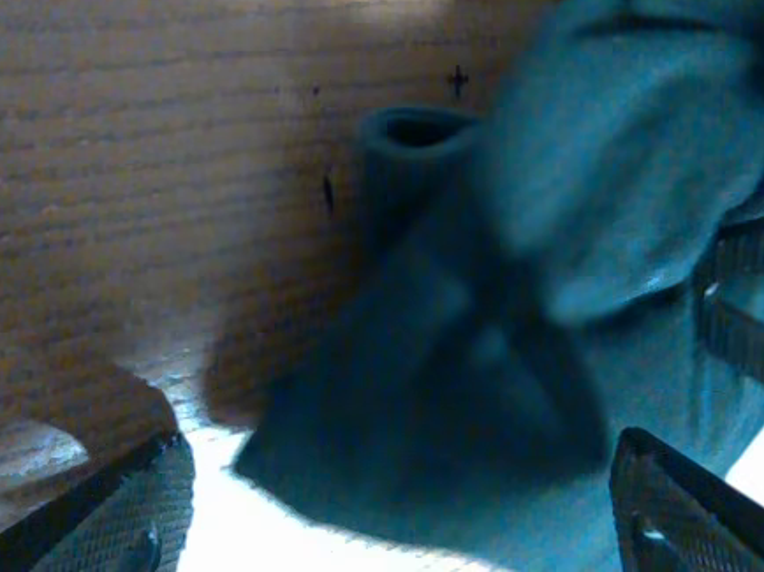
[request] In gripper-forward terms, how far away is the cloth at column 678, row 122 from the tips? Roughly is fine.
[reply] The cloth is 2 inches ahead.
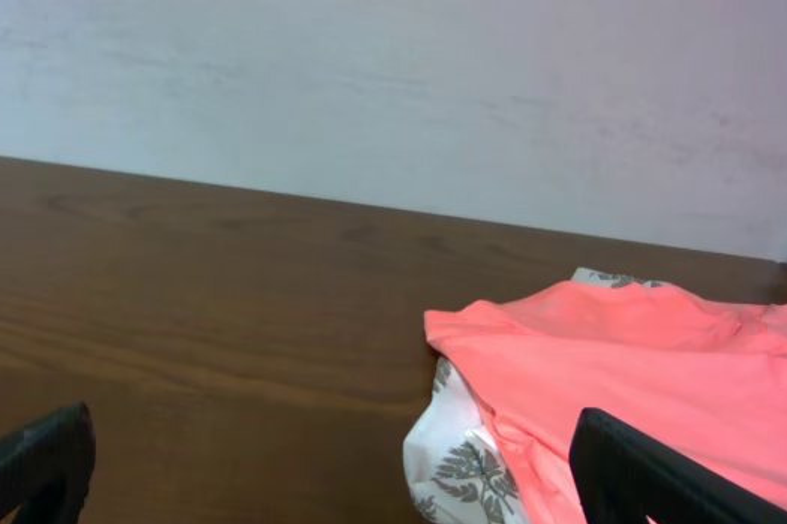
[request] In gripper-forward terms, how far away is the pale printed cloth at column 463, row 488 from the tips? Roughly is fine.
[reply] The pale printed cloth is 4 inches ahead.
